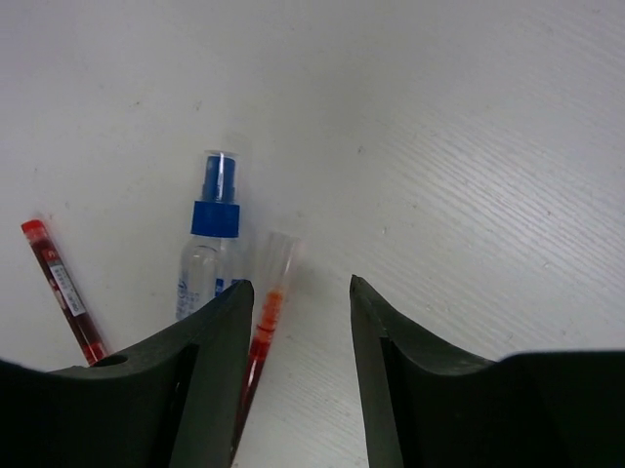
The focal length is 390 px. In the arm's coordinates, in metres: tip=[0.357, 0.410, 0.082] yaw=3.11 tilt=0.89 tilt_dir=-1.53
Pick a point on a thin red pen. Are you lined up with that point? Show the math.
Thin red pen: at (72, 306)
Where the gripper would land if lowered vertically: (314, 275)
Offset right in the image ≈ -0.132 m
Offset up in the image ≈ -0.016 m
Image right, in the arm's axes = (cos(yaw), sin(yaw)) = (cos(3.11), sin(3.11)) = (-1.000, 0.032)
Image up, in the arm's axes = (-sin(yaw), cos(yaw)) = (-0.032, -1.000)
Move = offset right * image right + offset up * image up = -0.132 * (-1.000, 0.032) + (-0.016) * (-0.032, -1.000) = (0.133, 0.012) m
Target = tip + move = (0.357, 0.410) + (0.133, 0.012) = (0.490, 0.422) m
Length of the move = sqrt(0.133^2 + 0.012^2) = 0.134 m
Lined up (within 0.02 m)? 0.134 >= 0.02, so no
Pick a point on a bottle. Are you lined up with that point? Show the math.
Bottle: at (211, 263)
Where the gripper would land if lowered vertically: (314, 275)
Offset right in the image ≈ -0.045 m
Offset up in the image ≈ 0.008 m
Image right, in the arm's axes = (cos(yaw), sin(yaw)) = (cos(3.11), sin(3.11)) = (-1.000, 0.032)
Image up, in the arm's axes = (-sin(yaw), cos(yaw)) = (-0.032, -1.000)
Move = offset right * image right + offset up * image up = -0.045 * (-1.000, 0.032) + 0.008 * (-0.032, -1.000) = (0.045, -0.009) m
Target = tip + move = (0.357, 0.410) + (0.045, -0.009) = (0.402, 0.401) m
Length of the move = sqrt(0.045^2 + (-0.009)^2) = 0.046 m
Lined up (within 0.02 m)? 0.046 >= 0.02, so no
